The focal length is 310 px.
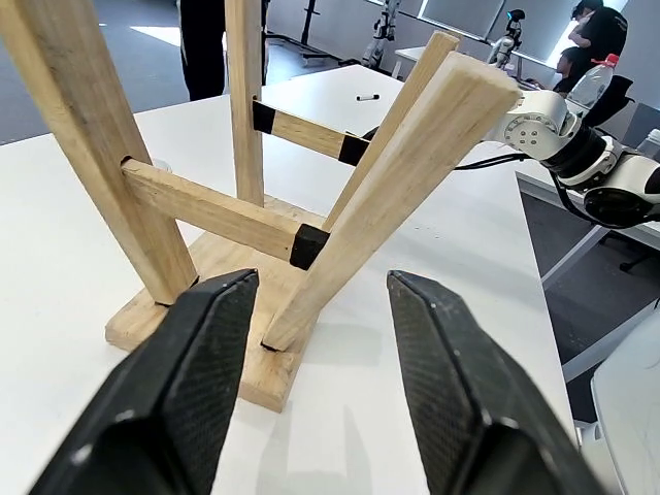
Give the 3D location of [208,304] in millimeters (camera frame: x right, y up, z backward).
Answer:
(-27, -9, -70)

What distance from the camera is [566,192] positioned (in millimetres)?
402

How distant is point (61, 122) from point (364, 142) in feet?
0.642

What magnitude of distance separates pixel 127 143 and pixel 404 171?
0.450ft

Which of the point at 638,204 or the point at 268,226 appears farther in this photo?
the point at 638,204

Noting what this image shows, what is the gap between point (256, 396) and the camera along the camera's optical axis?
224 millimetres

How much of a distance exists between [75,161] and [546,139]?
41.8 cm

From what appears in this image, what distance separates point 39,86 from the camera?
11.5cm

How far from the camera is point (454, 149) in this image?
10.0cm

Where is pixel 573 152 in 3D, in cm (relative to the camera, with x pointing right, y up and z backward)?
(27.2, 12.4, -34.8)

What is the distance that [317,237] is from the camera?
0.149m

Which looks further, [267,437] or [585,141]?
[585,141]

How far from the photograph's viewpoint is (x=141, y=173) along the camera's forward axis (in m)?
0.155

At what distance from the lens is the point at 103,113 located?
0.138 meters

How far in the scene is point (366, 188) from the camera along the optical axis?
0.119m

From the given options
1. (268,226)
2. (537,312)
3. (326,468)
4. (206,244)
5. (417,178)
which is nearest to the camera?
(417,178)

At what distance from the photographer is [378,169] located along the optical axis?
0.113 m

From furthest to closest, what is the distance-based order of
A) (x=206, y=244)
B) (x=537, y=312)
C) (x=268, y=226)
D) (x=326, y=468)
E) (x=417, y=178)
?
(x=537, y=312)
(x=206, y=244)
(x=326, y=468)
(x=268, y=226)
(x=417, y=178)

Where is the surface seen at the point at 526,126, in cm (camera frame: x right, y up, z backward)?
(21.4, 14.9, -34.0)

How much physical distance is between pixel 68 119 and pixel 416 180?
14.1cm

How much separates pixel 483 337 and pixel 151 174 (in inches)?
6.42

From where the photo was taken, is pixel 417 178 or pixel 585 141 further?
pixel 585 141

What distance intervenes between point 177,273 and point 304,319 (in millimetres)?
103
